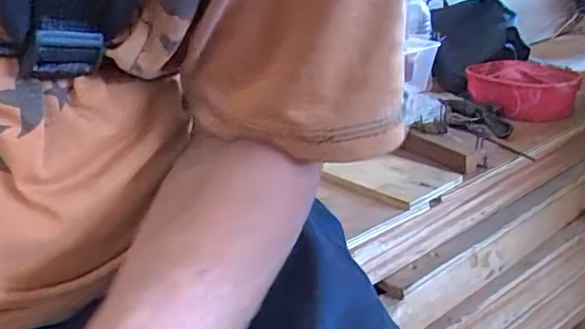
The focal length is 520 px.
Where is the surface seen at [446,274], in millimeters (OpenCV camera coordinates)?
(168, 120, 568)

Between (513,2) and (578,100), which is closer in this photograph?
(578,100)

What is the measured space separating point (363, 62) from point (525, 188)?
1.736ft

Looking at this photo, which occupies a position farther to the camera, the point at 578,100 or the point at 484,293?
the point at 578,100

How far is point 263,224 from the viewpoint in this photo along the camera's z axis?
24.5 centimetres

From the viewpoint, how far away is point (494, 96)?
81.0cm

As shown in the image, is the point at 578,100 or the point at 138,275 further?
the point at 578,100

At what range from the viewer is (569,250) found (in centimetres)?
74.2

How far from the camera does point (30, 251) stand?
243mm

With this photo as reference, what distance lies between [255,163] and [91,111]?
3.22 inches

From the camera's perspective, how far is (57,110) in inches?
9.45

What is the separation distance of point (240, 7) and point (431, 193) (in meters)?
0.394

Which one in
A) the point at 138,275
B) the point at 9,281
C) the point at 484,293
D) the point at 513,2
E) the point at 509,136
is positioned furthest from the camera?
the point at 513,2

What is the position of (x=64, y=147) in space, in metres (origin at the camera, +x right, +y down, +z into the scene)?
(-0.107, -0.008, 0.243)

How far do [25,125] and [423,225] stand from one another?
0.438 meters

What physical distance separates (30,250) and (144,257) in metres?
0.063

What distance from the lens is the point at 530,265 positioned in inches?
26.31

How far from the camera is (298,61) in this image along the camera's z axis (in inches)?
8.99

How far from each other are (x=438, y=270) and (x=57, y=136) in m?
0.436

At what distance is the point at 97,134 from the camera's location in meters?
0.249

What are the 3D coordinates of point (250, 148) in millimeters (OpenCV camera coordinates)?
(-21, -8, 261)

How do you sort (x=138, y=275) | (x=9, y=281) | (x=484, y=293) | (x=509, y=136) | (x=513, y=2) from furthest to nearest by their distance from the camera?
(x=513, y=2) > (x=509, y=136) > (x=484, y=293) > (x=9, y=281) > (x=138, y=275)

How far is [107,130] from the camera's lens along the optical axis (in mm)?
251
